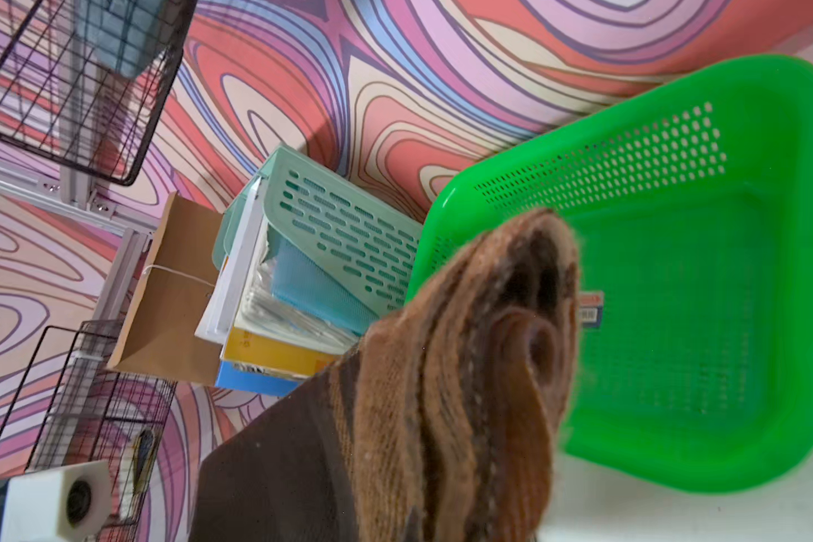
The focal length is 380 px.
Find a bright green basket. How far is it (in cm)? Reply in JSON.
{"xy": [689, 183], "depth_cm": 34.0}
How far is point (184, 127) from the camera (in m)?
0.502
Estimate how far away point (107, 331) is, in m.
0.592
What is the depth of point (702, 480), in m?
0.210
